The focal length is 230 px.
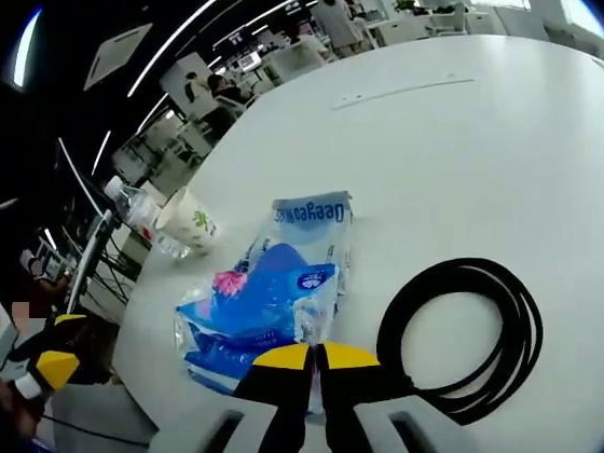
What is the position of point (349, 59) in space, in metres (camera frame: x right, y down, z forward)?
(0.180, -0.658, 0.705)

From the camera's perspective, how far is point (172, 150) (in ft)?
12.46

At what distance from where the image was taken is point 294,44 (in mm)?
1868

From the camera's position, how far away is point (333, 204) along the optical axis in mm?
195

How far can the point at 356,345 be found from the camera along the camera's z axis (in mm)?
139

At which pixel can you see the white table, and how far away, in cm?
(460, 137), 20.2 cm

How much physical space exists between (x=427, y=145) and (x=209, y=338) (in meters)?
0.29

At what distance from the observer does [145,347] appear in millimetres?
260

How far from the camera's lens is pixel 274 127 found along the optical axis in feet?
1.67

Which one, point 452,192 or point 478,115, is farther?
point 478,115

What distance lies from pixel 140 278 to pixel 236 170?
0.33 meters

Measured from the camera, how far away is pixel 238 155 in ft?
1.66

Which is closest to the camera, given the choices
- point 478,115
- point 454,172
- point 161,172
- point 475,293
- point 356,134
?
point 475,293

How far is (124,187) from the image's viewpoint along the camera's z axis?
10.34 inches

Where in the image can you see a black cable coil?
(460,337)

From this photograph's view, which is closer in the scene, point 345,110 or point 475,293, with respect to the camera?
point 475,293

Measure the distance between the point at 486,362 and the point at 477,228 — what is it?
4.04 inches

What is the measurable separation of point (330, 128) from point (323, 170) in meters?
0.12

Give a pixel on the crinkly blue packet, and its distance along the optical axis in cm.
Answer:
(260,299), 14.6 cm

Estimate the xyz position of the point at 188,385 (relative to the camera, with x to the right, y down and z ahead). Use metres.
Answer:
(-0.127, 0.171, 0.180)
